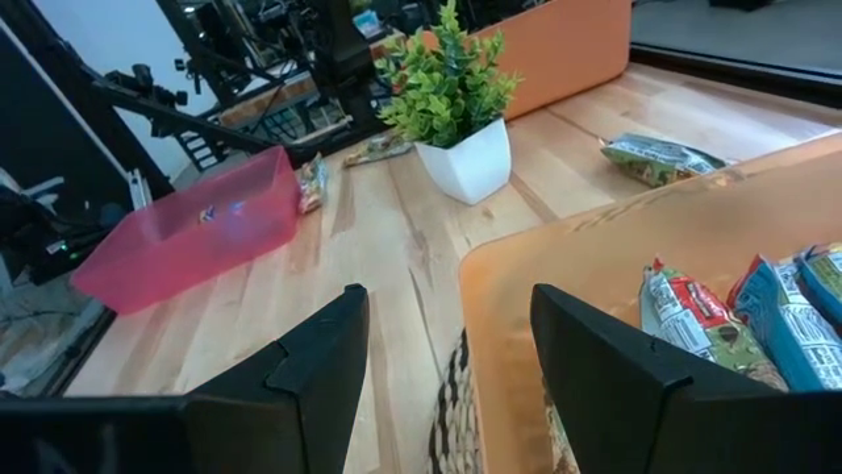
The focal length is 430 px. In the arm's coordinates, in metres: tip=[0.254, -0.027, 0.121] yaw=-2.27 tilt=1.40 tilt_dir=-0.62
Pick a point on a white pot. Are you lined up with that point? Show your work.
White pot: at (469, 169)
Going straight down, the gripper lands: below the picture
Error right in the picture: about 0.000 m
Error up in the picture: about 0.278 m
Picture right, in the arm's axes = (cos(yaw), sin(yaw)) = (cos(-2.27), sin(-2.27)) = (-0.644, -0.765)
Picture up, in the arm's axes = (-sin(yaw), cos(yaw)) = (0.765, -0.644)
Move = error right * picture right + error up * picture up = 0.000 * (-0.644, -0.765) + 0.278 * (0.765, -0.644) = (0.213, -0.179) m
Goal = tip + move = (0.254, -0.027) + (0.213, -0.179) = (0.467, -0.206) m
Length of the move = sqrt(0.213^2 + (-0.179)^2) = 0.278 m
Lined up (within 0.02 m)? 0.278 >= 0.02, so no
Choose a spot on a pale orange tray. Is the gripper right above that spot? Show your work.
Pale orange tray: at (738, 212)
Going straight down, the gripper lands: below the picture
Error right in the picture: about 0.128 m
Error up in the picture: about 0.107 m
Picture right, in the arm's axes = (cos(yaw), sin(yaw)) = (cos(-2.27), sin(-2.27)) = (-0.644, -0.765)
Picture up, in the arm's axes = (-sin(yaw), cos(yaw)) = (0.765, -0.644)
Move = error right * picture right + error up * picture up = 0.128 * (-0.644, -0.765) + 0.107 * (0.765, -0.644) = (-0.001, -0.167) m
Goal = tip + move = (0.254, -0.027) + (-0.001, -0.167) = (0.253, -0.194) m
Length of the move = sqrt((-0.001)^2 + (-0.167)^2) = 0.167 m
Lined up (within 0.02 m)? 0.167 >= 0.02, so no
